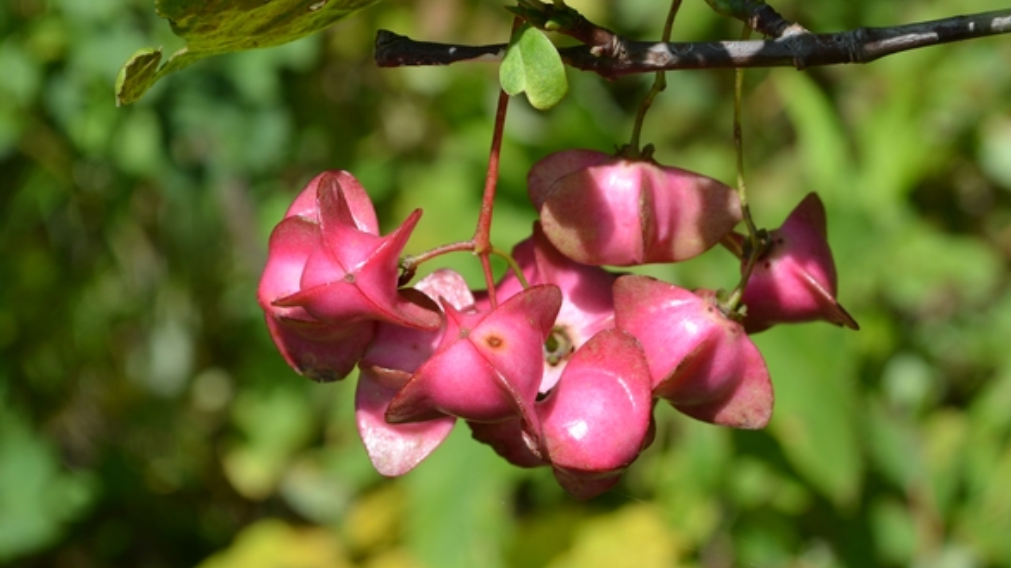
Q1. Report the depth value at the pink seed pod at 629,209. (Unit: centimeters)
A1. 14.9 cm

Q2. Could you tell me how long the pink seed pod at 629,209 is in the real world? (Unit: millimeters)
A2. 16 mm

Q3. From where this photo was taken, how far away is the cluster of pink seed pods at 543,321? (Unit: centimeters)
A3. 14.6 cm

